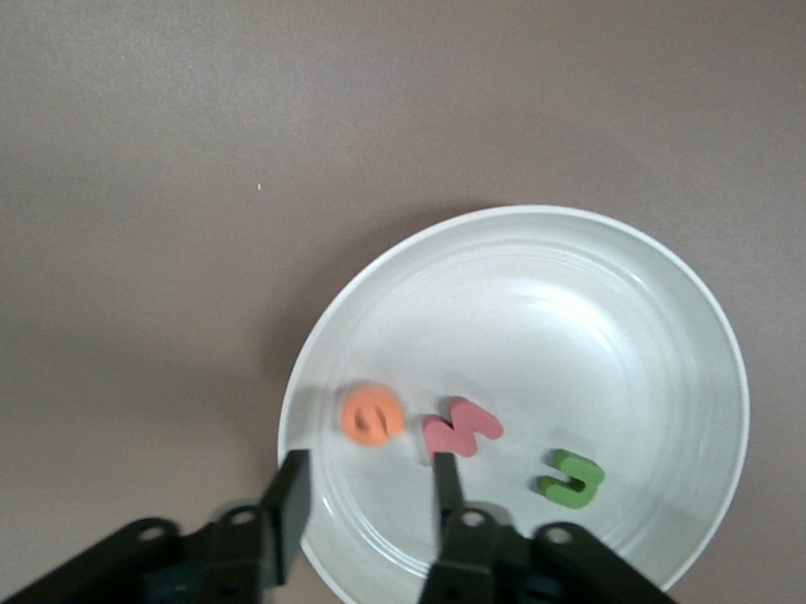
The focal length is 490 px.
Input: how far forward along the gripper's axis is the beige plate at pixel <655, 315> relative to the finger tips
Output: about 51 mm
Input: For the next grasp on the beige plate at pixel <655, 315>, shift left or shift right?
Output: right
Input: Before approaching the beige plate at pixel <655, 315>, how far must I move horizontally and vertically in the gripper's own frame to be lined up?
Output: right by 119 mm, up by 49 mm
